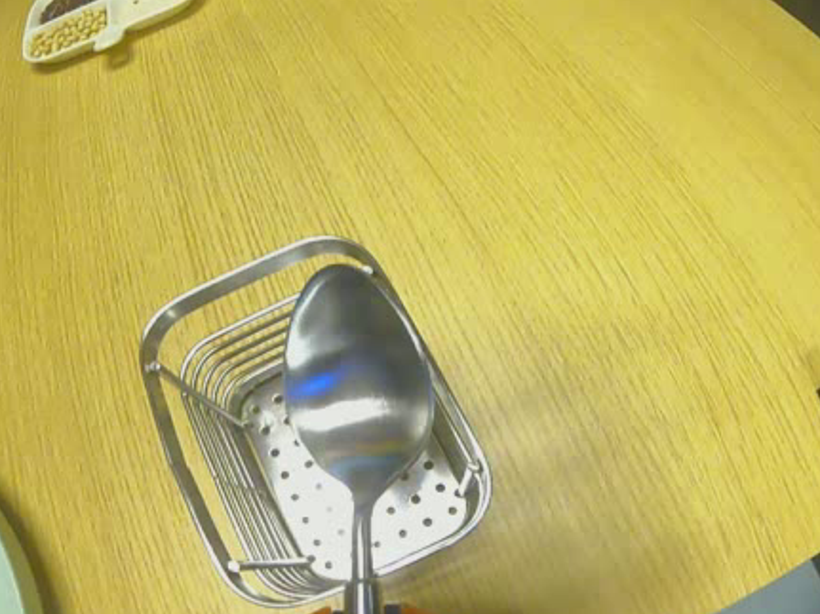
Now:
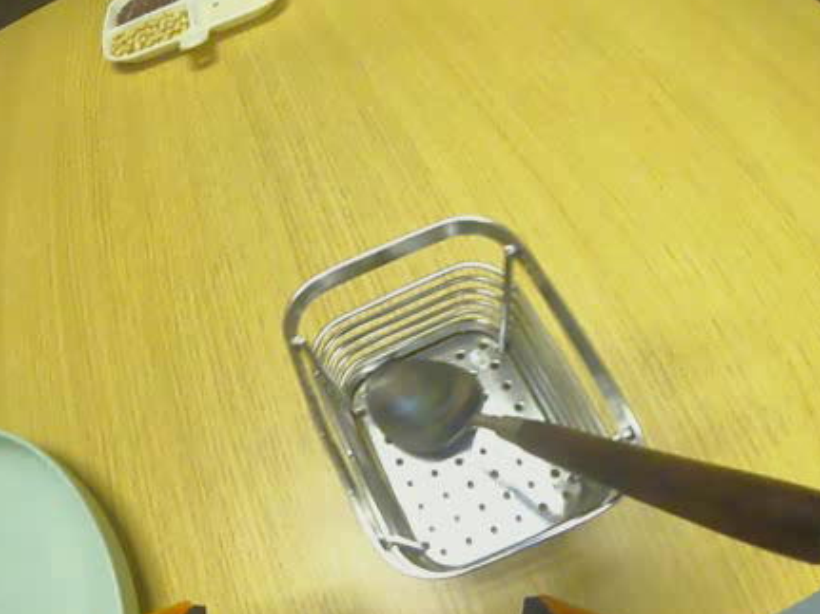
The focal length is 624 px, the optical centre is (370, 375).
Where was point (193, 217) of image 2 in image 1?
[96, 223]
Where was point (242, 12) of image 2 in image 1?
[160, 10]
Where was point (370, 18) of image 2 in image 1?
[286, 13]
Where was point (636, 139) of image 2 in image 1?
[546, 139]
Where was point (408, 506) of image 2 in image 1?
[292, 519]
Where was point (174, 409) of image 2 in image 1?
[73, 419]
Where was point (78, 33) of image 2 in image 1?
[2, 32]
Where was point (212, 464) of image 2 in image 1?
[109, 475]
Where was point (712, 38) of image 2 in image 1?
[640, 32]
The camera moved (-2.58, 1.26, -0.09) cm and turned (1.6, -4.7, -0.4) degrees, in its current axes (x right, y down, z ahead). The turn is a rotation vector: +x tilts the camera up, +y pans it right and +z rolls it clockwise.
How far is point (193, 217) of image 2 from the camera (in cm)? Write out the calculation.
In image 1: (96, 223)
Lens distortion: too large to triangulate
Estimated depth ≈ 32.7 cm
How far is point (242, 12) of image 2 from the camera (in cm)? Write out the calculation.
In image 1: (160, 10)
Lens distortion: too large to triangulate
Estimated depth ≈ 38.6 cm
